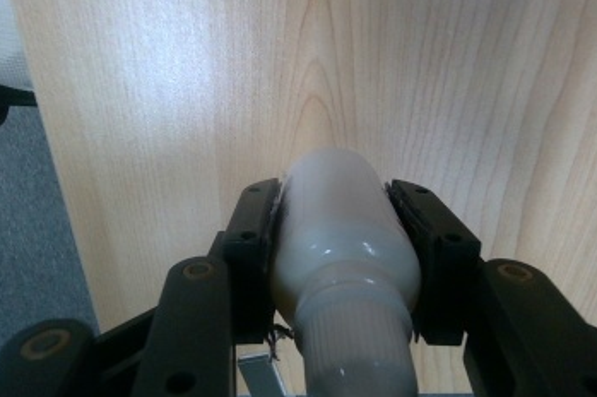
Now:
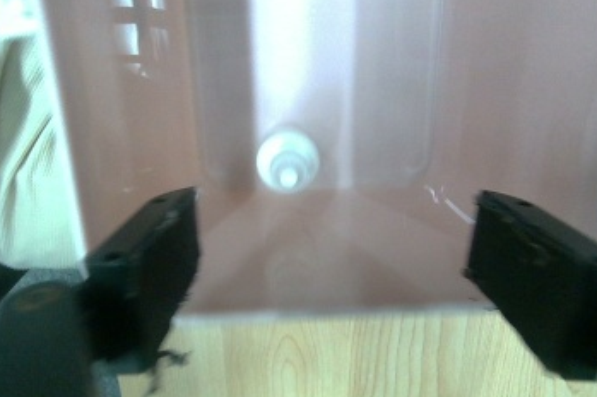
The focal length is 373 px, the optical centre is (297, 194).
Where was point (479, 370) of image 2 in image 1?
[578, 228]
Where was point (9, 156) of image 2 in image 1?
out of view
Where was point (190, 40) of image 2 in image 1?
out of view
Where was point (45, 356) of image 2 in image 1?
on the gripper
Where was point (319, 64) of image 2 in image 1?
out of view
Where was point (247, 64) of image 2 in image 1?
out of view
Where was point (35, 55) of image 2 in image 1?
out of view
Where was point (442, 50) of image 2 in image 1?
out of view
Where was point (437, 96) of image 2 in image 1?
out of view
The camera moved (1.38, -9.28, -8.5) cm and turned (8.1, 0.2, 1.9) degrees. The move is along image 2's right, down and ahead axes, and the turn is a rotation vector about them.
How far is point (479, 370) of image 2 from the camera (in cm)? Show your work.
In image 1: (578, 228)
Lens distortion: small
Without the rotation = (578, 228) rotated by (-8.1, -0.2, -1.9) degrees = (584, 272)
Shift in x = 584 - 479 = 105 px
Pixels from centre = 584 - 297 = 287 px
Depth = (focal length × move right - pixels from centre × move ahead) / shift = (373 × 1.38 - 287 × (-8.5)) / 105 = (514.74 - (-2439.5)) / 105 = 2954.24 / 105 = 28.1 cm
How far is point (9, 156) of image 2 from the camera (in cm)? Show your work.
In image 1: out of view, so can't triangulate
Depth ≈ 25.0 cm
